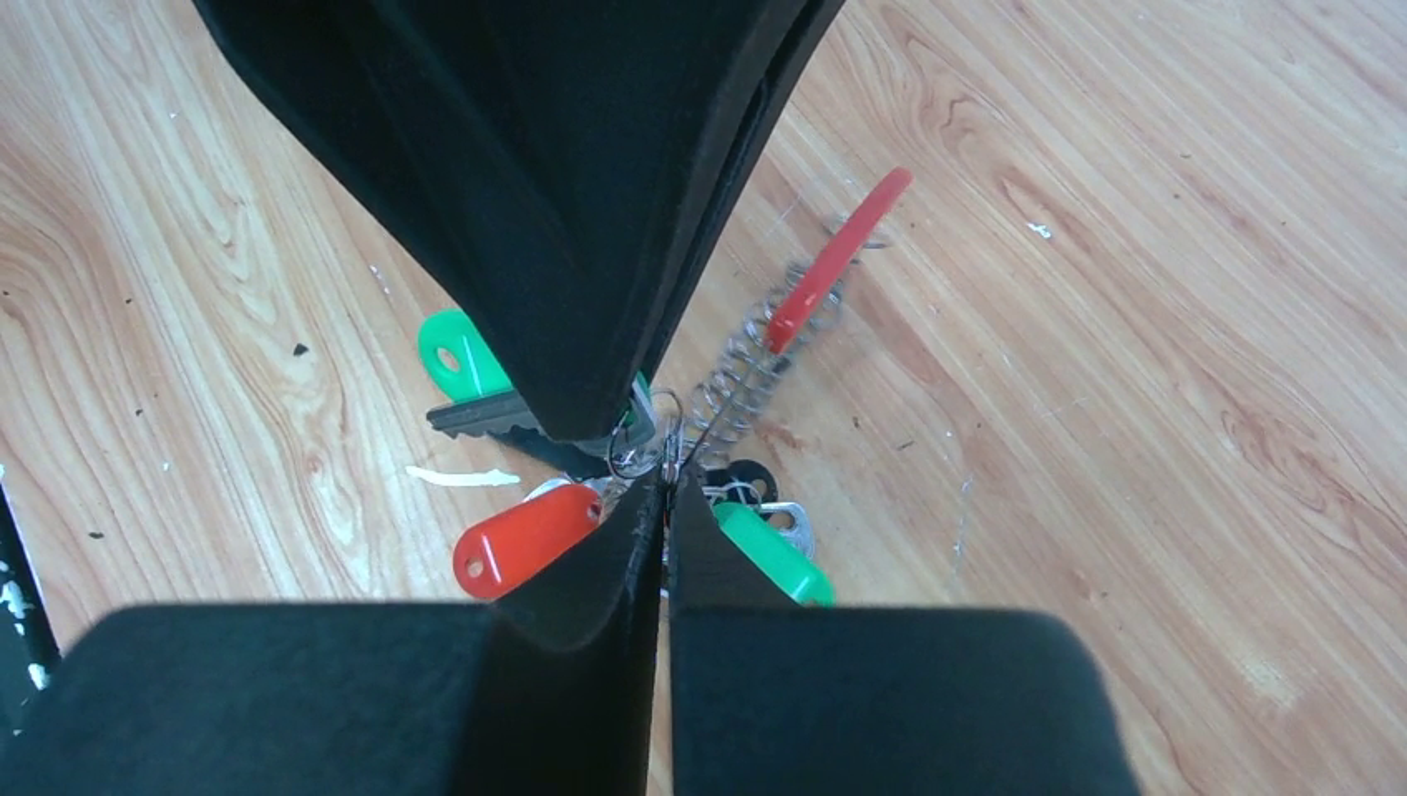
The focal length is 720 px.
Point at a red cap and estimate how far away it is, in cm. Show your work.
Location: (530, 539)
Edges: (457, 577), (599, 504)
Apparent size = sqrt((599 - 457)**2 + (577 - 504)**2) = 160 px
True size ~ 4.4 cm
Distance = focal length * true size / apparent size = 720 * 4.4 / 160 = 19.8 cm
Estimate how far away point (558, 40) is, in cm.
7.6
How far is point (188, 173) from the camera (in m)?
0.250
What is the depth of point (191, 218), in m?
0.244
